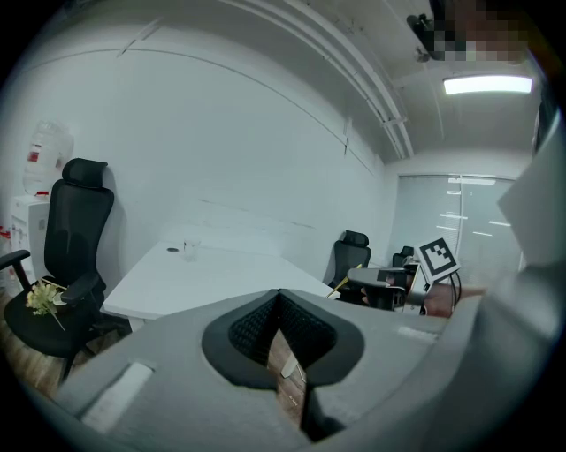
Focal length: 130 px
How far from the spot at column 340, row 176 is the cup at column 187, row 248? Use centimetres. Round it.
163 centimetres

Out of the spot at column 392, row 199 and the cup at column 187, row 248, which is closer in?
the cup at column 187, row 248

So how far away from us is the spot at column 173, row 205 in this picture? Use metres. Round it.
0.69 metres

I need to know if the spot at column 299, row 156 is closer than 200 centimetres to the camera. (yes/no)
yes

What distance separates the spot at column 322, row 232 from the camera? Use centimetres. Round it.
140 centimetres

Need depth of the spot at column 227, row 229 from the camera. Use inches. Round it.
35 inches

